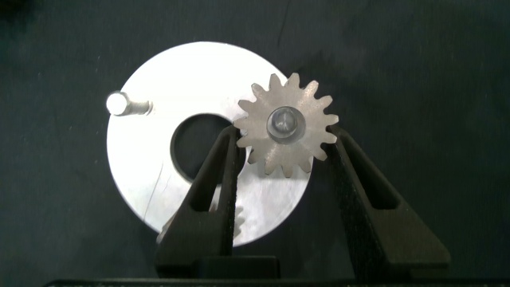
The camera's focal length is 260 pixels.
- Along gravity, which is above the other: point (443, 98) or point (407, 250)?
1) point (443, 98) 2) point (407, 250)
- 2)
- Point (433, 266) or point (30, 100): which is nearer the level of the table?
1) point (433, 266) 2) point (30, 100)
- 2)
